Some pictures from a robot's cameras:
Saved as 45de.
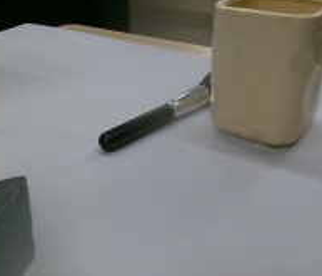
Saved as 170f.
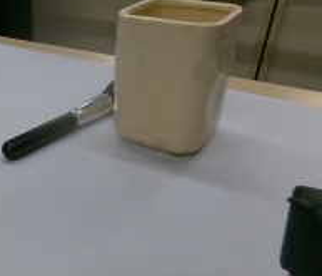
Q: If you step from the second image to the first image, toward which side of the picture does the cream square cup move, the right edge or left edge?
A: right edge
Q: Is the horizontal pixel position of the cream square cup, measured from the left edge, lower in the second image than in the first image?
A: yes
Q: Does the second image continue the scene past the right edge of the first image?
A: yes
